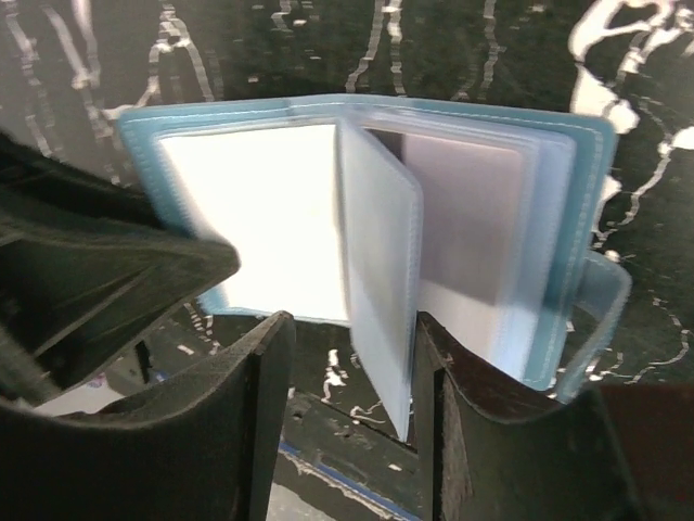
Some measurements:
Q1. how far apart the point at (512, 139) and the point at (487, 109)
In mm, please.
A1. ~13 mm

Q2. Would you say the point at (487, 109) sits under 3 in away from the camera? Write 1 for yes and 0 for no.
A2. 0

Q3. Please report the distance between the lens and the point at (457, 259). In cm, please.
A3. ~15.7 cm

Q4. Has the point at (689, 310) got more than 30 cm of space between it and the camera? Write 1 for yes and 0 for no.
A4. 0

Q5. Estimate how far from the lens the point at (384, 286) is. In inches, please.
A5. ~6.1 in

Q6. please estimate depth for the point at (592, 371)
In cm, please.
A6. ~16.7 cm

